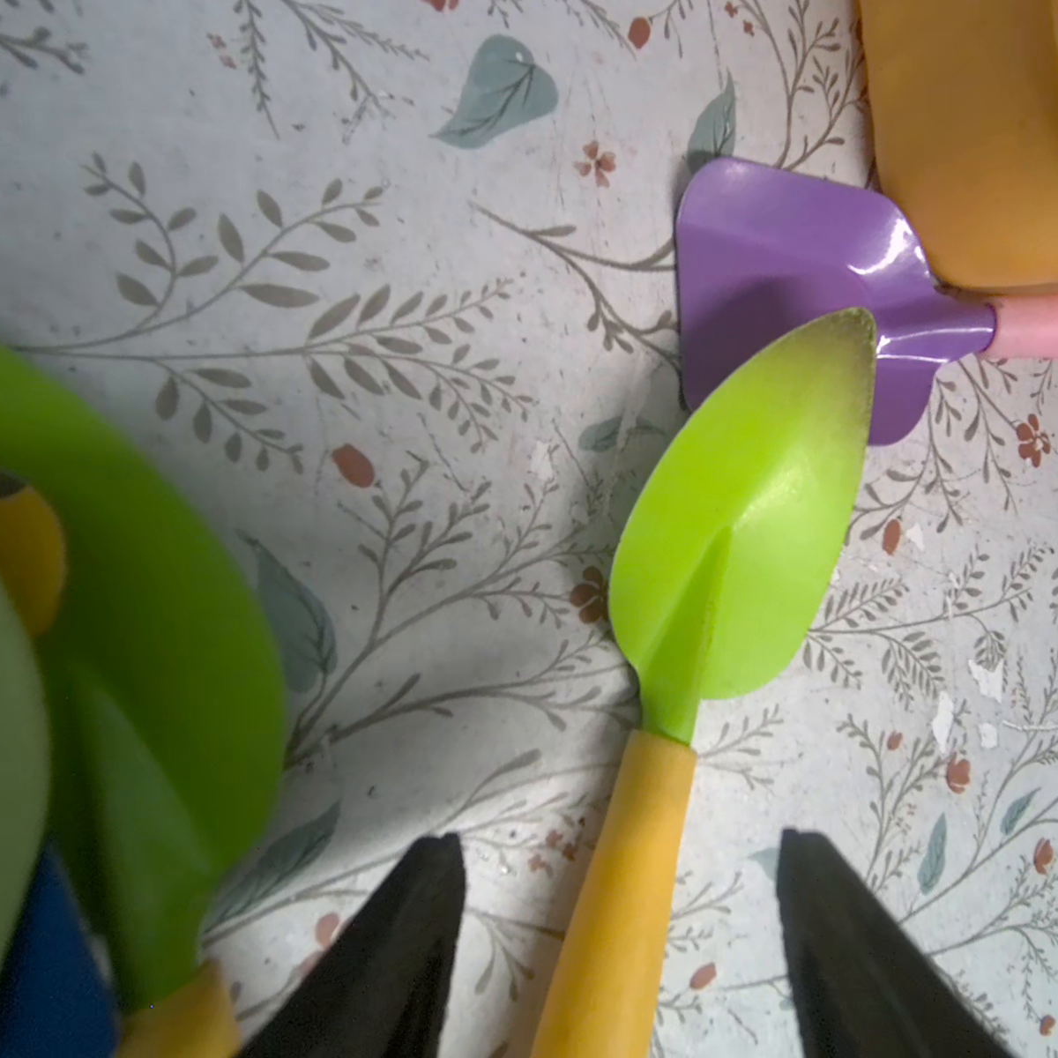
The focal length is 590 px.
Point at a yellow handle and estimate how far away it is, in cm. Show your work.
Location: (605, 989)
Opposite edges: (580, 892), (669, 916)
Apparent size = sqrt((669 - 580)^2 + (916 - 892)^2) = 92 px
Actual size ≈ 2.0 cm
Distance = focal length * actual size / apparent size = 590 * 2.0 / 92 = 12.8 cm
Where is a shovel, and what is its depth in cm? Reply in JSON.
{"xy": [793, 248], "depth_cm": 16.9}
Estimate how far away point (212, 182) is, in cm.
11.5
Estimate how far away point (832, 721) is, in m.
0.175
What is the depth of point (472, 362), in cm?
13.4
